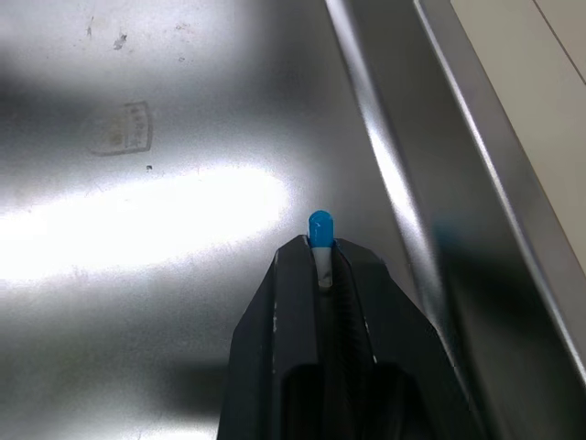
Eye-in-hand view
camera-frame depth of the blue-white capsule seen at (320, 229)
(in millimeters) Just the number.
98

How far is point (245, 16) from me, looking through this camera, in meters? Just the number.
0.135

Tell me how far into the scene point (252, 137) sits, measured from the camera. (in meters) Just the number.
0.116

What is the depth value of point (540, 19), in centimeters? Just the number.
14.4

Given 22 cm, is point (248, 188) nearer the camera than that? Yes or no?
yes

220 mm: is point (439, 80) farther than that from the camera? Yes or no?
no

